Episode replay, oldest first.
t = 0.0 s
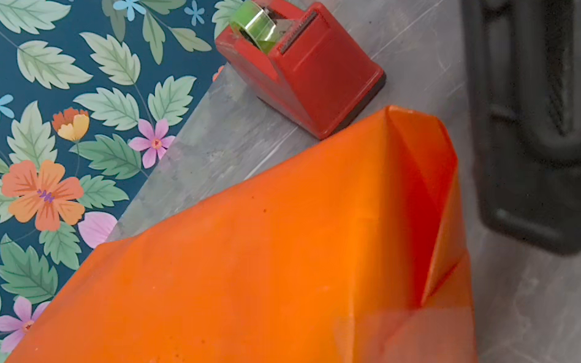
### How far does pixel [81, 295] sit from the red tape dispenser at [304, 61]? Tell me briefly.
Roughly 17.3 cm.

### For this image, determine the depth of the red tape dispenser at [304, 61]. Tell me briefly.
26.1 cm from the camera.

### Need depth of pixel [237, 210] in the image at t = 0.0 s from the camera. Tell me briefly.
Estimated at 15.0 cm.

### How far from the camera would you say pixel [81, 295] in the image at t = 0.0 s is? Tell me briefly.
About 20.2 cm from the camera.

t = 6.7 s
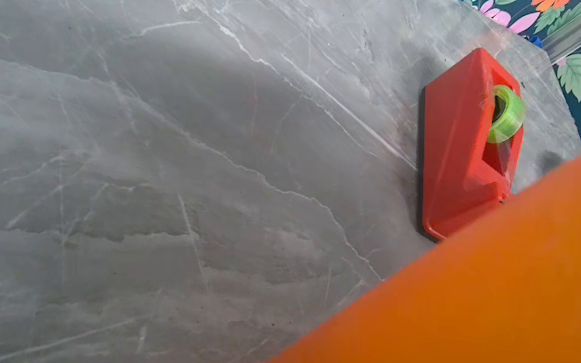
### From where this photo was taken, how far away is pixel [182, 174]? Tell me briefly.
23.2 cm.

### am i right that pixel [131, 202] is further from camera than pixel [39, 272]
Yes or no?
Yes.

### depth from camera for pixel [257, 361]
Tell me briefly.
21.1 cm.

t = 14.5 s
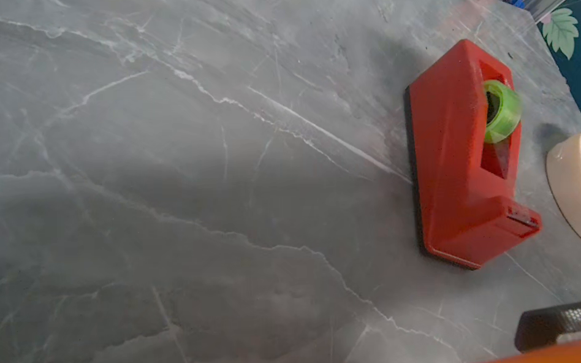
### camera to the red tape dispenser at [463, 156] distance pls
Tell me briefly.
Roughly 28.7 cm.

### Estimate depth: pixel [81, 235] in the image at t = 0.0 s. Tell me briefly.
Somewhere near 50.6 cm.

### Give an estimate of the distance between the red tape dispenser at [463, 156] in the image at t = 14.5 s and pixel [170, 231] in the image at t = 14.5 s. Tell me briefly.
Straight line: 20.3 cm.

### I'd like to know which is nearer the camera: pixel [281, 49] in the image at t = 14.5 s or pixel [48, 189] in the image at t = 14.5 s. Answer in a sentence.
Pixel [48, 189] in the image at t = 14.5 s is the nearer one.

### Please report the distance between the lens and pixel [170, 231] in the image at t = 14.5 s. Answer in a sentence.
The depth is 21.3 cm.

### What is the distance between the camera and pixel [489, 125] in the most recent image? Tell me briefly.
Depth: 29.4 cm.

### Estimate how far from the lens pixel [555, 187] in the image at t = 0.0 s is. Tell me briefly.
Estimated at 5.8 cm.

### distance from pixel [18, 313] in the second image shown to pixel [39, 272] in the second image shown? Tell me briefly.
About 1.7 cm, straight-line.

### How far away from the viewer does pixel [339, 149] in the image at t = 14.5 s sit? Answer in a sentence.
It's roughly 30.0 cm from the lens.

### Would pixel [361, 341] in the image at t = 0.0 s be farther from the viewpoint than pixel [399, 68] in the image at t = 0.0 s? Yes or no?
No.

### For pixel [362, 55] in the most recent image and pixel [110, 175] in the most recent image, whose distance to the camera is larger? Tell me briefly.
Probably pixel [362, 55] in the most recent image.

